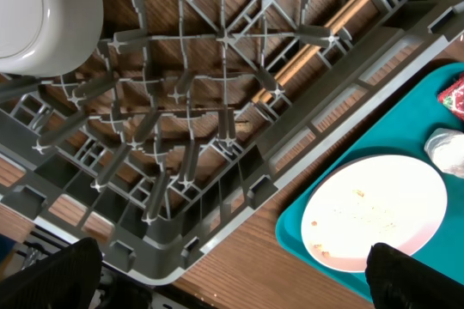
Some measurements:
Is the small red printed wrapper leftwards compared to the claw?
Nope.

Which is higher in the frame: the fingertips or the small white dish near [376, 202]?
The small white dish near [376, 202].

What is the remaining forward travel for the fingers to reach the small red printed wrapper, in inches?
About 8.8 in.

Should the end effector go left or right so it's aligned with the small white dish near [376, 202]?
Right.

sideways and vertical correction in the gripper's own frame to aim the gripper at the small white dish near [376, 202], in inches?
7.3 in to the right, 5.7 in down.

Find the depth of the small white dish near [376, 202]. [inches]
About 14.3 in.

